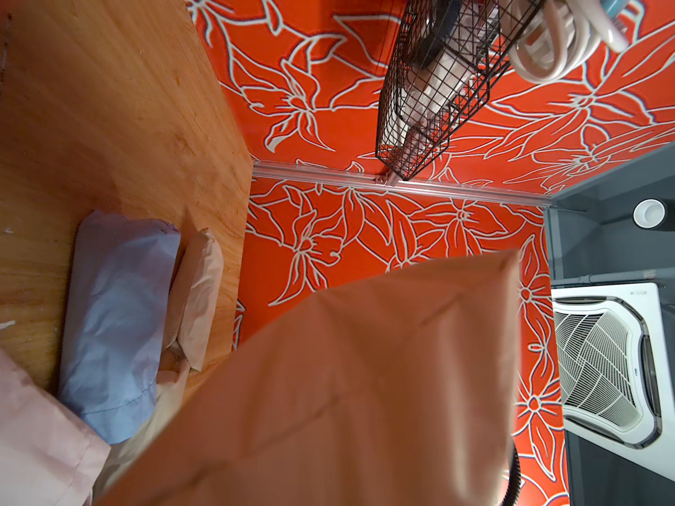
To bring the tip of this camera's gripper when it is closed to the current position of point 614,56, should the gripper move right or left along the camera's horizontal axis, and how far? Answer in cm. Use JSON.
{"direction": "right", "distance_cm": 42.1}

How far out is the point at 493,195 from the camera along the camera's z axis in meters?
0.89

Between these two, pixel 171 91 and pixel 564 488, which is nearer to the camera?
pixel 171 91

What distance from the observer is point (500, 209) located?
89.2cm

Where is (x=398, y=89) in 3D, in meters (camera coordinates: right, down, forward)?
(0.076, -0.185, 0.334)

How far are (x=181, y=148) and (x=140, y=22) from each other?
128 millimetres

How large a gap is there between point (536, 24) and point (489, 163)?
600mm

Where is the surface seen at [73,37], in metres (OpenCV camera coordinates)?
(-0.187, -0.144, 0.212)

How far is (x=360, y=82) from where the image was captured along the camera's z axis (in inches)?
19.93

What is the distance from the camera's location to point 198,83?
41.1cm

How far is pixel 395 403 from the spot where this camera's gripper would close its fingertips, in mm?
17

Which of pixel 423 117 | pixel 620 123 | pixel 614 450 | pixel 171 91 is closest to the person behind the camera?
pixel 423 117

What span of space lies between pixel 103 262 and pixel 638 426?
2381mm

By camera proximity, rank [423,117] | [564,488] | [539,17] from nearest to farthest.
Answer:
[539,17] < [423,117] < [564,488]

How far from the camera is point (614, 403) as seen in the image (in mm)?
1595

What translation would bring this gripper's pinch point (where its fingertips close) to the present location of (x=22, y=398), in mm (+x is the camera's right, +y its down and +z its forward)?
(-160, 19, 56)

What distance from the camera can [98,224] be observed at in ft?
0.75

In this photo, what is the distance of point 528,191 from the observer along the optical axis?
0.88 metres

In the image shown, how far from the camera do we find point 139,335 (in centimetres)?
23.9

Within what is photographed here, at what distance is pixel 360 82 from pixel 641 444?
7.359 feet

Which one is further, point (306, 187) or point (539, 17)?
point (306, 187)

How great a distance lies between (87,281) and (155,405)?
5.29 inches

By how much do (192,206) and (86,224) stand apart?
199mm

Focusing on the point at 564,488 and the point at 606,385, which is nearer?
the point at 564,488

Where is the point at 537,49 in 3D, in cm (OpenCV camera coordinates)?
(15.0, -14.2, 19.8)

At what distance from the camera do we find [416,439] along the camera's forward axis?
7.2cm

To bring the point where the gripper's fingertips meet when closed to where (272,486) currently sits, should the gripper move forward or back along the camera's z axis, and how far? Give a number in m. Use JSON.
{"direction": "back", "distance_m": 0.034}
